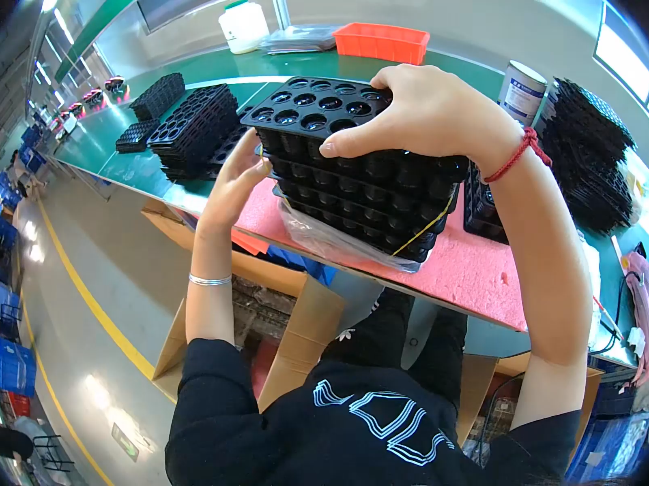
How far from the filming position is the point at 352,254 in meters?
0.310

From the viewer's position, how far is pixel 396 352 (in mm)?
604

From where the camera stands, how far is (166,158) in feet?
1.325

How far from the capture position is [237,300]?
1.008m

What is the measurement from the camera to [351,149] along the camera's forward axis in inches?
6.19

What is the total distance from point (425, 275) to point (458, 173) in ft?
0.563

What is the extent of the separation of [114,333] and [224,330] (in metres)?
1.306

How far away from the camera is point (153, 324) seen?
142.1 cm

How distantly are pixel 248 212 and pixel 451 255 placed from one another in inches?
11.78

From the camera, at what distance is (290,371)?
68.6 cm

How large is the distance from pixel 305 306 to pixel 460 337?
53.5 centimetres

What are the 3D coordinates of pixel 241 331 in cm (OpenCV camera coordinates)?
(-34.3, 36.5, 95.5)

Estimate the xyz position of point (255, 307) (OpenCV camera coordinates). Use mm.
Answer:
(-278, 258, 962)

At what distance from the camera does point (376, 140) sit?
0.482 ft

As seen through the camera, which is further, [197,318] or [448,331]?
[448,331]

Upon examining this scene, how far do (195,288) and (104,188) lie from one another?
222.6 cm

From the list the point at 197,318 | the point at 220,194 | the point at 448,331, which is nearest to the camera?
the point at 220,194

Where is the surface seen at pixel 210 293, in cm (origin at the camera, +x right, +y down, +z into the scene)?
(-15.4, 6.8, 30.9)

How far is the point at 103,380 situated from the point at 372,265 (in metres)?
1.763

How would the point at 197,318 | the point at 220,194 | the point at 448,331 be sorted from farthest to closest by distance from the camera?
the point at 448,331 > the point at 197,318 > the point at 220,194

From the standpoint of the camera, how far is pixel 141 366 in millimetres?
979
